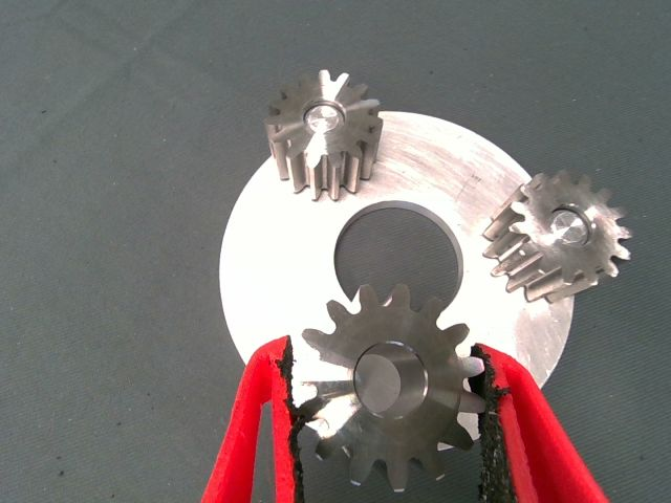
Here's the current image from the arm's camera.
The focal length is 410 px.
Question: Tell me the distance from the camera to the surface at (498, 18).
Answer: approx. 0.206 m

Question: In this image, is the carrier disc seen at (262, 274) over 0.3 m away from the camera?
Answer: no

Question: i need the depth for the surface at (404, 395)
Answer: approx. 0.083 m

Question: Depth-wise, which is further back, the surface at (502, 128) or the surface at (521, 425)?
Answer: the surface at (502, 128)

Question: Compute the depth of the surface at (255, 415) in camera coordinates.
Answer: approx. 0.077 m

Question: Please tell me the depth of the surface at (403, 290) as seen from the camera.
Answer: approx. 0.094 m

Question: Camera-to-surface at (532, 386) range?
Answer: approx. 0.079 m

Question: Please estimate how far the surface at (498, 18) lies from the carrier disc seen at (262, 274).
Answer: approx. 0.177 m

